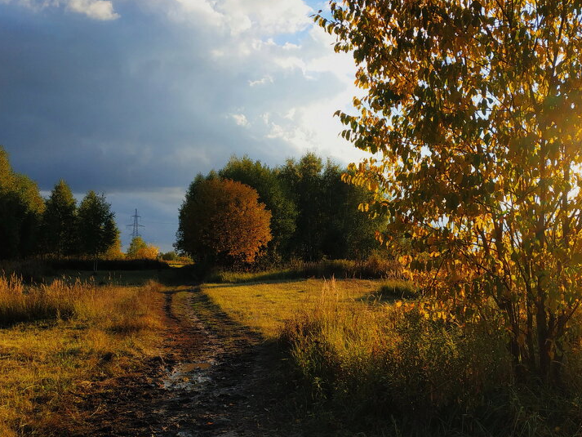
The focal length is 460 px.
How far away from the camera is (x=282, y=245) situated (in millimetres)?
47250

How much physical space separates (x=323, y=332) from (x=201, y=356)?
2.95 meters

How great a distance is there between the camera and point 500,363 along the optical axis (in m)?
5.03

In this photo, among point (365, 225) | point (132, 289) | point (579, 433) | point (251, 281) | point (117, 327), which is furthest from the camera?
point (365, 225)

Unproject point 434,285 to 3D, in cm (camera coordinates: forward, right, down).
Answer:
(522, 167, 78)

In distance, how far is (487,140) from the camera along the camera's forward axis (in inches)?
170

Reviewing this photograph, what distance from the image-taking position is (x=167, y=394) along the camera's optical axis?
21.6 ft

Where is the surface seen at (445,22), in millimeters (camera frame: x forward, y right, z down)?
(4505, 1563, -1979)

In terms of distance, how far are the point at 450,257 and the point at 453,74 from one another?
1879mm

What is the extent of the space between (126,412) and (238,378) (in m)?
1.99

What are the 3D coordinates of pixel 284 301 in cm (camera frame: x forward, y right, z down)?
(1656, -21, 300)

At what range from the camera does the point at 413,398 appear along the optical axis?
4.91 m

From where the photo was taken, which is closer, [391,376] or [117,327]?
[391,376]

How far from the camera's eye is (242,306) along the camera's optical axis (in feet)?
52.2

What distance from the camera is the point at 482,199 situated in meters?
4.38

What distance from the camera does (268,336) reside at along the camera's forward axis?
10235 mm

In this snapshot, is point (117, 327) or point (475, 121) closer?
point (475, 121)

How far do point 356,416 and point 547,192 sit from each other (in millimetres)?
3116

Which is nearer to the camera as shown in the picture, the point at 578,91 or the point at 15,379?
the point at 578,91

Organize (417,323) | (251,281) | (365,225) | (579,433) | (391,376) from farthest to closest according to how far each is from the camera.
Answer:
1. (365,225)
2. (251,281)
3. (417,323)
4. (391,376)
5. (579,433)

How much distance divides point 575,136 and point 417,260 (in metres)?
1.96

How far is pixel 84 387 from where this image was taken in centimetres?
662

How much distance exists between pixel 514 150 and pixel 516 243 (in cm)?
111
